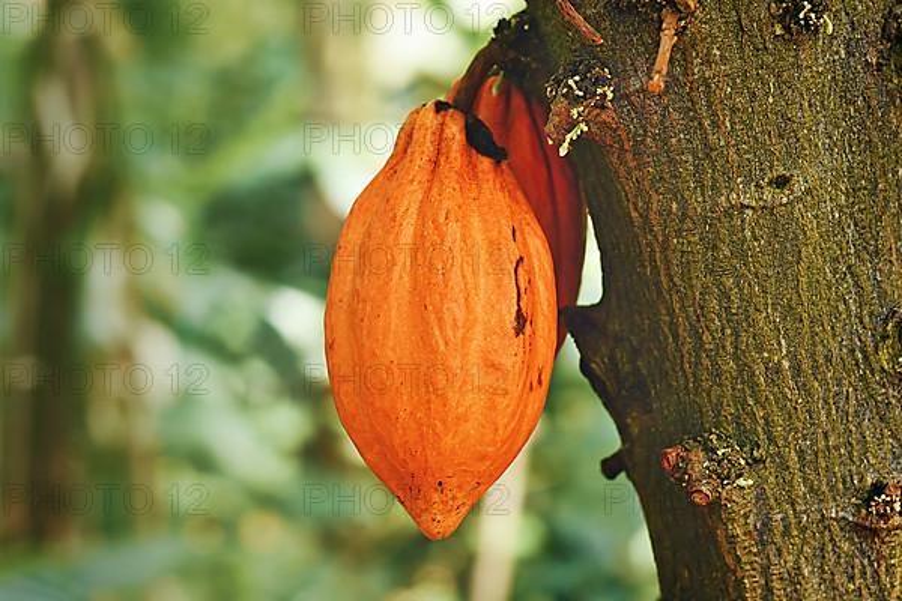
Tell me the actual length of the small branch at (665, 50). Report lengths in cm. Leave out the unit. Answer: 3.2
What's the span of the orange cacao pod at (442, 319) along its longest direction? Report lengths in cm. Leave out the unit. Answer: 17.9
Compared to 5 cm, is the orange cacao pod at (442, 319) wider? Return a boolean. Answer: true
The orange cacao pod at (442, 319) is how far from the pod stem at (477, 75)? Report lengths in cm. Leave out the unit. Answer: 12.4
